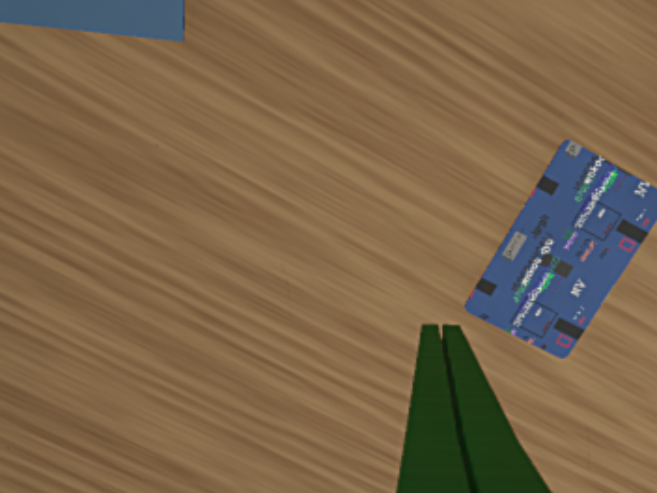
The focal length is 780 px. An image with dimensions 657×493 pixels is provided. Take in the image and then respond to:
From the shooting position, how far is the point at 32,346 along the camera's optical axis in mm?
354

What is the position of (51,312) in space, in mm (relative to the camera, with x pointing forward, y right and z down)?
(349, -120, 29)

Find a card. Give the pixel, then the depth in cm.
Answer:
(566,249), 33.1 cm

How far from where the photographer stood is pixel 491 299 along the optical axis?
33.9 centimetres

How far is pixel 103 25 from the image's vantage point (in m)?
0.311

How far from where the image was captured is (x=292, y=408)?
1.176 feet

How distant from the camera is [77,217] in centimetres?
33.6

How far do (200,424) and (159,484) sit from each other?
1.49 inches

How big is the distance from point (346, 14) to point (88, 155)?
4.71 inches

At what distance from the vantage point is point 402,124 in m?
0.320

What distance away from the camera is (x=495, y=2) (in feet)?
1.001

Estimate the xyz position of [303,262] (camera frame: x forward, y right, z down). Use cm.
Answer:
(33.8, -1.1, 0.7)

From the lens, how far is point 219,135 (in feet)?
1.063
